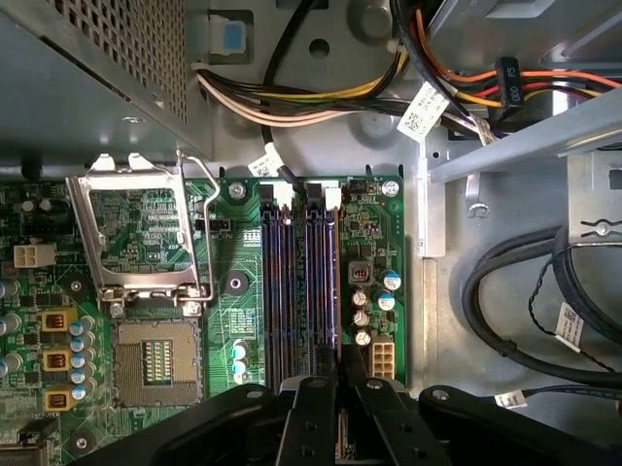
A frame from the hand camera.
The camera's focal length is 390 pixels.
range to the ram at column 332, row 281: 17 cm
the surface at column 480, row 20 depth: 13 cm
viewer distance to the CPU socket at column 155, row 364: 18 cm
distant one of the surface at column 127, row 294, the surface at column 83, row 104: the surface at column 127, row 294
sensor-to-surface at column 356, row 254 distance: 18 cm
